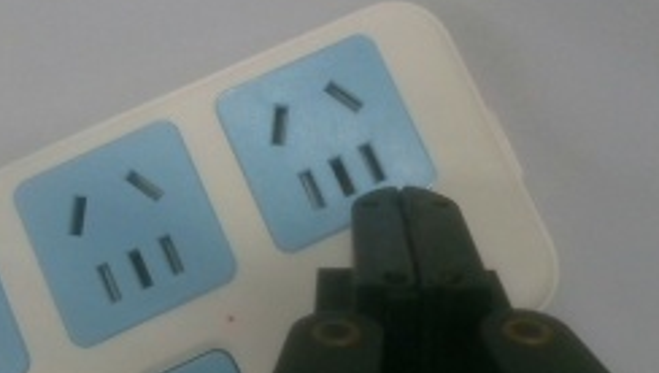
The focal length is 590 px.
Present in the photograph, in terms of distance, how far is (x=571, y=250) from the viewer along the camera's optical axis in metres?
0.141

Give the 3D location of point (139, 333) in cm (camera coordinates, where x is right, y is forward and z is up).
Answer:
(-3.5, 10.9, -2.7)

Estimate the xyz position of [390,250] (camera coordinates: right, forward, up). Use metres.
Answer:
(0.009, 0.082, -0.009)

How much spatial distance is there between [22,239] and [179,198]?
0.099ft

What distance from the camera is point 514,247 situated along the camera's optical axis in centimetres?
11.2

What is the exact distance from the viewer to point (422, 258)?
0.080 m

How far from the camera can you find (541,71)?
5.77 inches

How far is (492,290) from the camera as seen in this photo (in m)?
0.077

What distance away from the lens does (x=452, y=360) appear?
7.8 cm

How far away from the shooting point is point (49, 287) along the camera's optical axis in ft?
0.363

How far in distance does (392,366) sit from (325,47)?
6.5 centimetres

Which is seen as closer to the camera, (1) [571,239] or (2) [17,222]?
(2) [17,222]

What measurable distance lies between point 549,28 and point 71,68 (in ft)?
0.393

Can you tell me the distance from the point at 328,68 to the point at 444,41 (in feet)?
0.079

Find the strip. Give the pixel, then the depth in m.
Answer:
[182,239], 0.111 m

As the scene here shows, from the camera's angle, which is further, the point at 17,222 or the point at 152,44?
the point at 152,44

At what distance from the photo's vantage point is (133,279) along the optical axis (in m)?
0.111
